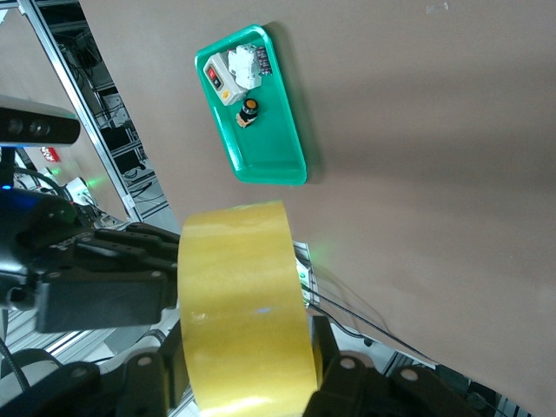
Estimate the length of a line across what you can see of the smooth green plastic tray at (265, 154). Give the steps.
True span ≈ 32.8 cm
Edges: (228, 37), (272, 183)
Span in pixels = √((272 − 228)² + (183 − 37)²) = 152 px
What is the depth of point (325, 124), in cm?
65.9
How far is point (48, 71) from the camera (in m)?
1.689
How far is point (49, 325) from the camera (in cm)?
15.4
